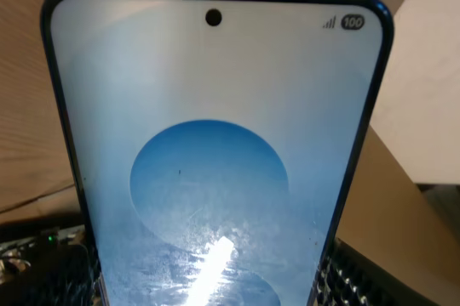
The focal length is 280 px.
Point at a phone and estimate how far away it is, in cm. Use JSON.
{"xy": [215, 92], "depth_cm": 6.8}
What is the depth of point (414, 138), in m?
0.683
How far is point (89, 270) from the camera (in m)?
0.093
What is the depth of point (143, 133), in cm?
7.3
